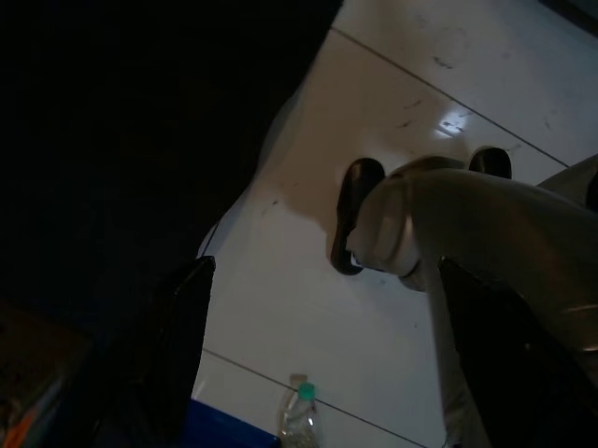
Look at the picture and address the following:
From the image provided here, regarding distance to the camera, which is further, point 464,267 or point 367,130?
point 367,130

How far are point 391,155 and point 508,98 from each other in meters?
0.214

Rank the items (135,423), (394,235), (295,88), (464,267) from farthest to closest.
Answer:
(295,88), (394,235), (464,267), (135,423)

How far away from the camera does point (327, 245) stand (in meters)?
0.633

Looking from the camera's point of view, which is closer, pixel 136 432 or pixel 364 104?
pixel 136 432

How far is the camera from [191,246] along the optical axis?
1.936 feet

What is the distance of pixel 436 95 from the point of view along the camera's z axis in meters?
0.605

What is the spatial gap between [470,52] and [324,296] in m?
0.466

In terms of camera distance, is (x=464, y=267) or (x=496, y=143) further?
(x=496, y=143)

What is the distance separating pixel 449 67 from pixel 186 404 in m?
0.652

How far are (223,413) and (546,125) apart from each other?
739mm

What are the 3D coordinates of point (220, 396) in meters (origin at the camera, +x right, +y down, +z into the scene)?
(-0.143, 0.301, 0.658)

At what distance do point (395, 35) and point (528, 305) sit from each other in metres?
0.611

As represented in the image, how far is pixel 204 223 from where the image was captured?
58.5 centimetres

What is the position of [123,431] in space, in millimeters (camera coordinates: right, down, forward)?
(-30, 35, 63)

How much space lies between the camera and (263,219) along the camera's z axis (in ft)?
2.024

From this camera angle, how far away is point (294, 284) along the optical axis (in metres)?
0.639

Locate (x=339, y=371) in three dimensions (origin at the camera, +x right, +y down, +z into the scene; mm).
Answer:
(69, 258, 665)

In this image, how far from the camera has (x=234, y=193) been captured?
0.585m

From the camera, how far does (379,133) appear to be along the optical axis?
1.997 ft

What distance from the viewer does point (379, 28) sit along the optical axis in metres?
0.587

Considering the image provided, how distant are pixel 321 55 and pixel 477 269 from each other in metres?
0.563

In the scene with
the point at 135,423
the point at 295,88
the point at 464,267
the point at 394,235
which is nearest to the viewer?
the point at 135,423
